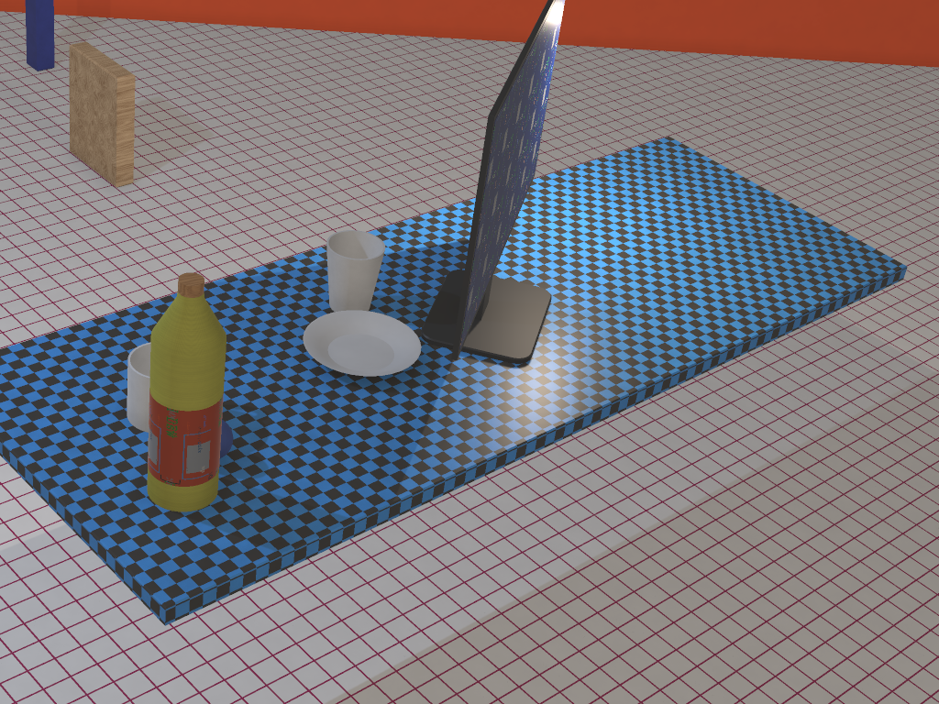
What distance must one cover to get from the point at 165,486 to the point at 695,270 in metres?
1.066

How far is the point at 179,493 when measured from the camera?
1943 millimetres

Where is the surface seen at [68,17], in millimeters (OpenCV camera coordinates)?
(-1175, -979, 4638)

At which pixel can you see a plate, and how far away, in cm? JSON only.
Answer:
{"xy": [361, 343], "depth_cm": 231.7}

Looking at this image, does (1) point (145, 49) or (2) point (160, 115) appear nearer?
(2) point (160, 115)

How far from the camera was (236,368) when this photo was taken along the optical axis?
7.312 ft

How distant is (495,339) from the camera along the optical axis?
2362mm

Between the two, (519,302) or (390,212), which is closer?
(519,302)

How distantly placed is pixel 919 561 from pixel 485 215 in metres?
1.416

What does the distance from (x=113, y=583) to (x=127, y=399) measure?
0.719 meters

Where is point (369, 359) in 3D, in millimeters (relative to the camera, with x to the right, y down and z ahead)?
(-145, 11, 2284)

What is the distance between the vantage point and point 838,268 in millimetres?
2711

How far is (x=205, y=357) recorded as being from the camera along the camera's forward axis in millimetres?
1841

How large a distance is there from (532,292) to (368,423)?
44.5 cm

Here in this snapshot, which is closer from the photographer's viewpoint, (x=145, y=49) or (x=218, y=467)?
(x=218, y=467)

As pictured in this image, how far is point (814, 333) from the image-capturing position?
370.4cm

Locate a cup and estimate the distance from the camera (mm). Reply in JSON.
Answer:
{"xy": [353, 269], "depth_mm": 2323}

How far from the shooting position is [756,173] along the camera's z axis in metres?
4.378

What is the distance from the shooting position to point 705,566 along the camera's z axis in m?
2.946
